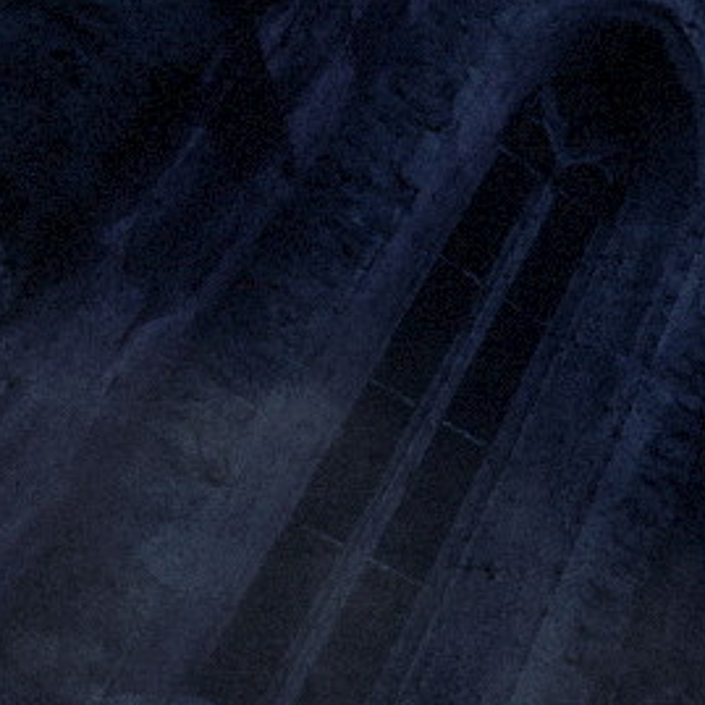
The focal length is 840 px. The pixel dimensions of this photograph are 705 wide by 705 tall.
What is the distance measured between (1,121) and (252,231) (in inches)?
47.6

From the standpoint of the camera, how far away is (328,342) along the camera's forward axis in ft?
11.6

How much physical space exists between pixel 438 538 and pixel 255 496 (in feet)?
3.12

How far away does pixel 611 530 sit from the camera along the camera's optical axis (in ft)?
12.2

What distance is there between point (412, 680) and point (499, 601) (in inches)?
18.7

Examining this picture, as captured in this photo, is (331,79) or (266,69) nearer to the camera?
(266,69)

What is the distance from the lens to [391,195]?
3.56 m

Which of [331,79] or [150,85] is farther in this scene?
[331,79]

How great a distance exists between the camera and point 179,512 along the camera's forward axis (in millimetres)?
3401

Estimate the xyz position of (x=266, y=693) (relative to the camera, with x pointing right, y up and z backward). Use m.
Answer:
(-0.29, -1.31, -3.92)

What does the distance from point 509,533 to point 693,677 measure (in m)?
0.92

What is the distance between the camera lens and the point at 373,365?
3955 millimetres

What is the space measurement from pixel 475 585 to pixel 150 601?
4.34ft

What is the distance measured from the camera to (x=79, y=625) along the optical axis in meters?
3.34

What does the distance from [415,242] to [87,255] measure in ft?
5.87

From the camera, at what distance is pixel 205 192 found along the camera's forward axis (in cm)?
268

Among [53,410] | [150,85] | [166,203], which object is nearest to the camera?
[150,85]

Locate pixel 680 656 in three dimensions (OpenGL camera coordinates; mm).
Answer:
(1331, -1197, -3495)

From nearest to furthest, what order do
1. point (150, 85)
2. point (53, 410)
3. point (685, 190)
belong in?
point (150, 85)
point (53, 410)
point (685, 190)

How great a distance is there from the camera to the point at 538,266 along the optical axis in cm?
421

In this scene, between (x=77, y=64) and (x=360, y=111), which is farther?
(x=360, y=111)

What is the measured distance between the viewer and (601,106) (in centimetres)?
430

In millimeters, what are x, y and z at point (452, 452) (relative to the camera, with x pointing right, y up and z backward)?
(492, -440, -4115)
